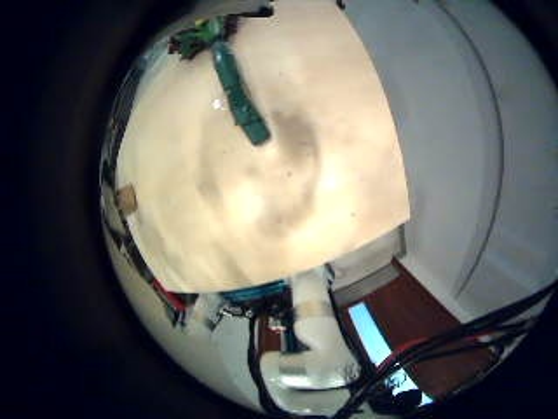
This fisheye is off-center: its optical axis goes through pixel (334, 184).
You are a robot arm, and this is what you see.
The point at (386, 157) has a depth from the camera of 29.1 cm.
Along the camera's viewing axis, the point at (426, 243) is 72.3 cm out.
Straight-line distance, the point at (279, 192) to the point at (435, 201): 71.9 cm.
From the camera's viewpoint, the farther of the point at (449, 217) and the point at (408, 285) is the point at (408, 285).
